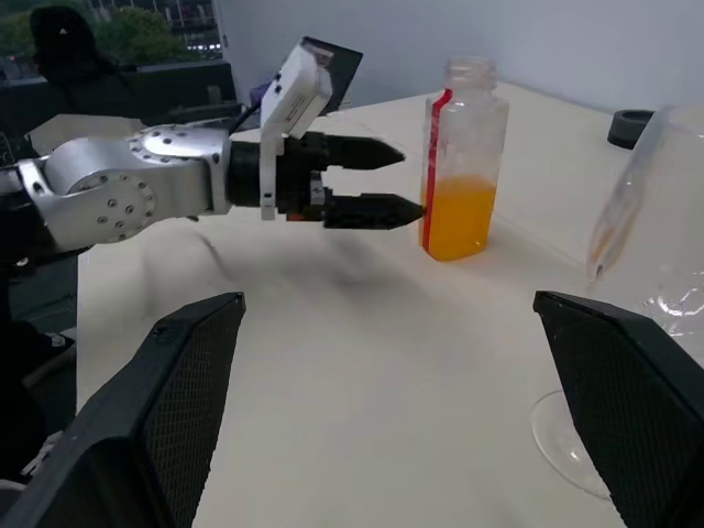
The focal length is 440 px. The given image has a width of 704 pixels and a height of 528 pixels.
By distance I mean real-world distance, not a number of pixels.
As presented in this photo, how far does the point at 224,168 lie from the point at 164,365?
26.6 centimetres

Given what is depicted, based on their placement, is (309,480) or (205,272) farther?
(205,272)

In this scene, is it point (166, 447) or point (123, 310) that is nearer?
point (166, 447)

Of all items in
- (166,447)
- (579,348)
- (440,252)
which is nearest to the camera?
(166,447)

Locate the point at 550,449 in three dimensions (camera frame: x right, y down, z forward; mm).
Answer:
(110, 99, 232)

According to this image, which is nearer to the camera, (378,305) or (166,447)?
(166,447)

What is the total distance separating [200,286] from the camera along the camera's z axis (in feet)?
1.162

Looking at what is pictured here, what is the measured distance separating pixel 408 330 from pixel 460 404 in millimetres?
67

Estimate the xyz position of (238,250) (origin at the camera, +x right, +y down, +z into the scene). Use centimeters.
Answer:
(-9.9, -1.4, 39.8)

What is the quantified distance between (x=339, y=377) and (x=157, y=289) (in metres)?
0.176

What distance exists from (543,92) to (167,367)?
87.0cm

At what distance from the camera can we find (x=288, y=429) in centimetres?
24.5

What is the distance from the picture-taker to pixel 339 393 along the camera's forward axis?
26.5 centimetres

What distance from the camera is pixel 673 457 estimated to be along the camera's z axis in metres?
0.061

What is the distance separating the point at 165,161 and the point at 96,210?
2.18 inches

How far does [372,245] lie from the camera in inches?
15.63

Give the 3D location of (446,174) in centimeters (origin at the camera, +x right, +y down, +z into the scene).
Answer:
(7.8, -7.1, 33.6)

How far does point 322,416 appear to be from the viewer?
25.2 cm

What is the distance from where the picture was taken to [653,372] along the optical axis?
0.212 feet

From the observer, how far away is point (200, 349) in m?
0.075

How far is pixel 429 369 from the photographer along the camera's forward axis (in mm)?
280

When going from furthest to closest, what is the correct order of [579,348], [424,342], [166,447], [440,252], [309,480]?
[440,252] > [424,342] > [309,480] > [579,348] > [166,447]

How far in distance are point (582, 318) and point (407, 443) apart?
0.177 m
